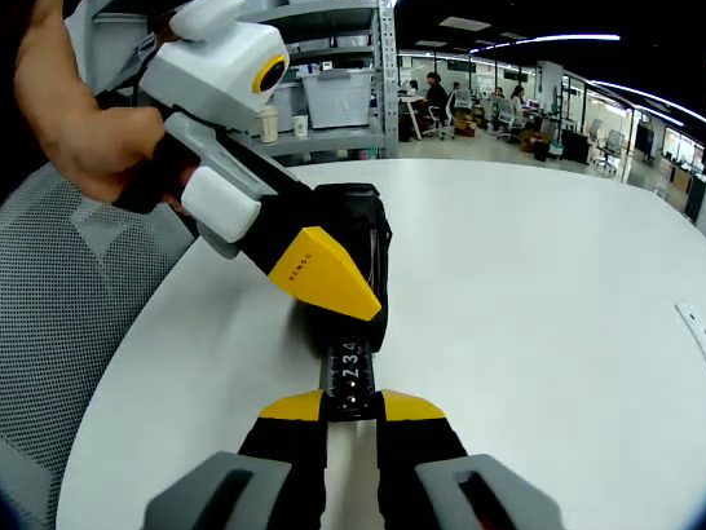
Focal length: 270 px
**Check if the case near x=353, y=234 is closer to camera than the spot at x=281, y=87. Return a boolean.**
true

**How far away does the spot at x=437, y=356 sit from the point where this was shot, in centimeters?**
15.8 cm

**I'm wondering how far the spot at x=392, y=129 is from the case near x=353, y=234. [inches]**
34.7 in

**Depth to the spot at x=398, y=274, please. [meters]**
0.224 m

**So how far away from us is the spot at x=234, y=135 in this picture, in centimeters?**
15.6 cm

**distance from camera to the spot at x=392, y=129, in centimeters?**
87.4 cm

